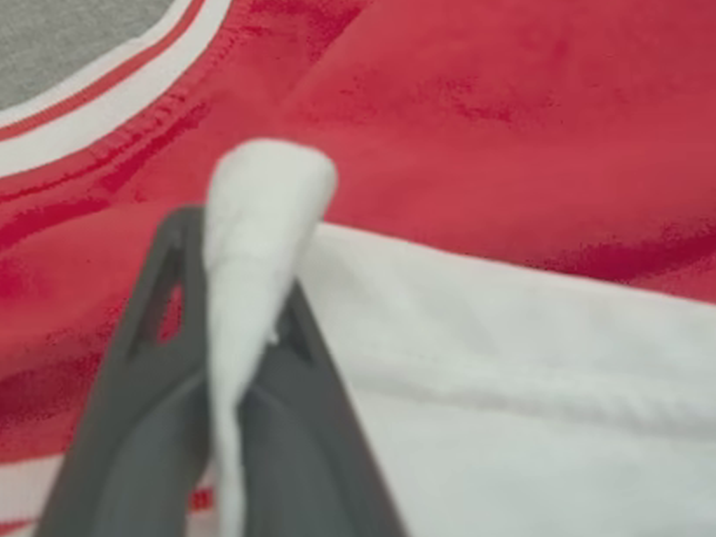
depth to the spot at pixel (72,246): 0.14 m
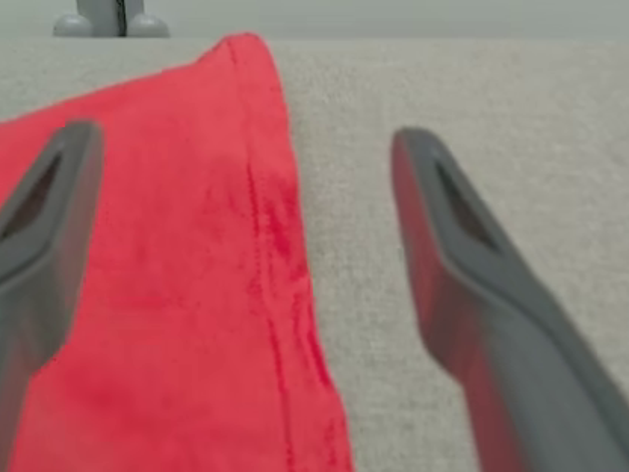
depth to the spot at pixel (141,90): 0.30 m
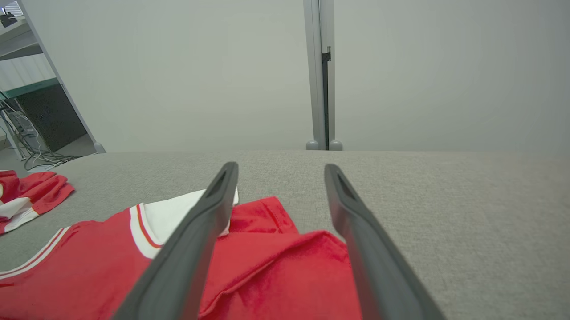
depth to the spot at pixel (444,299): 0.15 m
